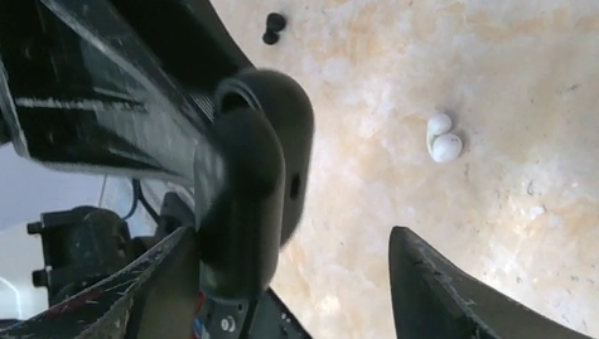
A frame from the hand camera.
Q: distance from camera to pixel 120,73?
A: 16.4 cm.
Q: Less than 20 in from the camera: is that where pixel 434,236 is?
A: Yes.
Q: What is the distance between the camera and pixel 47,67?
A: 17.9 cm.
